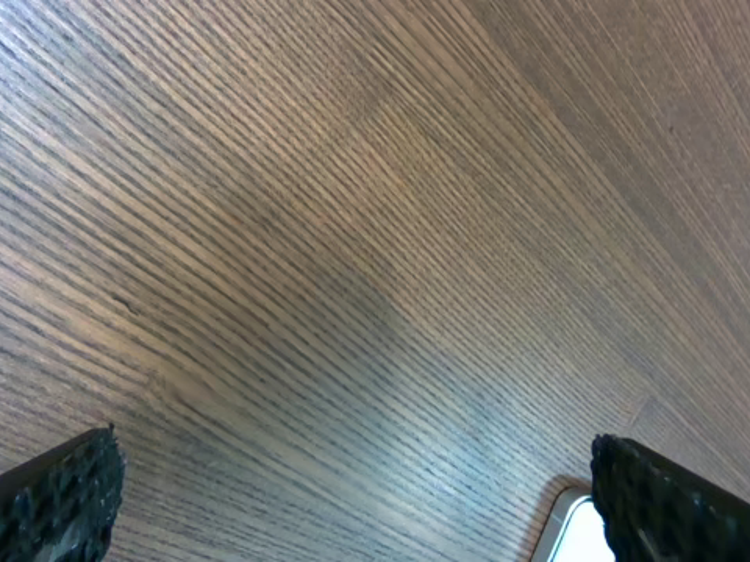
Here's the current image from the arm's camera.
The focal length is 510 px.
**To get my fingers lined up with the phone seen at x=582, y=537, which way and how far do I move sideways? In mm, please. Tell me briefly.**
Probably 82 mm to the right.

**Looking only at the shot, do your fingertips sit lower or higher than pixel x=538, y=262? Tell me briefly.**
The fingertips are lower in the shot.

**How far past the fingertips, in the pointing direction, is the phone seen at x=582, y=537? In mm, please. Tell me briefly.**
58 mm ahead.

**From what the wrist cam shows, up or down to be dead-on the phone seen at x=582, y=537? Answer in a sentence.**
Move the hand down.

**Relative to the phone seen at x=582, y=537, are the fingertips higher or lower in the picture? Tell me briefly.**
In the picture, the fingertips appear higher than the phone seen at x=582, y=537.

